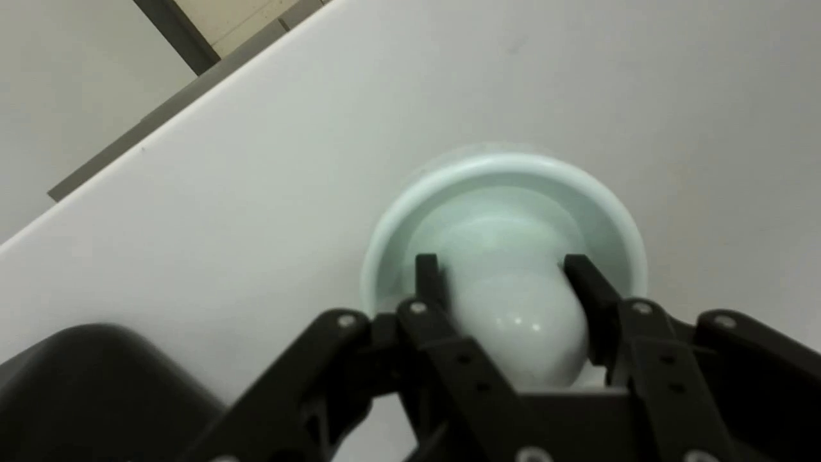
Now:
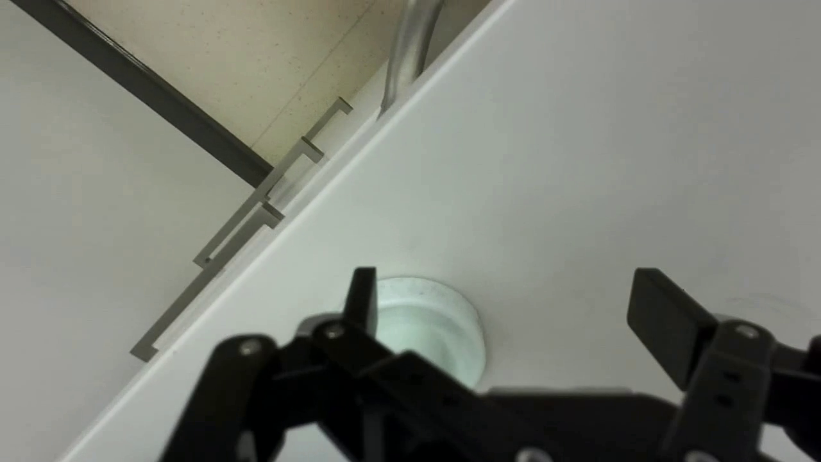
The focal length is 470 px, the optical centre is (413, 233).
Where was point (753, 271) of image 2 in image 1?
out of view
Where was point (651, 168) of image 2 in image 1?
out of view
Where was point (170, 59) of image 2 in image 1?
out of view
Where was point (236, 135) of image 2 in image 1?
[203, 30]
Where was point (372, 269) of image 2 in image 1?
on the gripper
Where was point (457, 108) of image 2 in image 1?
out of view
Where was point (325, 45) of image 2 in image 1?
out of view
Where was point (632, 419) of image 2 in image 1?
on the gripper
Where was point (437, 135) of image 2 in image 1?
out of view
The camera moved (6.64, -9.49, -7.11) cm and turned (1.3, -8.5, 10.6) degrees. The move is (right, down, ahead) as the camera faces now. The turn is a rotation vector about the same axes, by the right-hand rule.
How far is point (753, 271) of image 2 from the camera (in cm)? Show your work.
Match in image 1: out of view, so can't triangulate
Estimated depth ~ 28.6 cm
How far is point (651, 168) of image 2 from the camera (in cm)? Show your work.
Match in image 1: out of view, so can't triangulate
Estimated depth ~ 25.2 cm
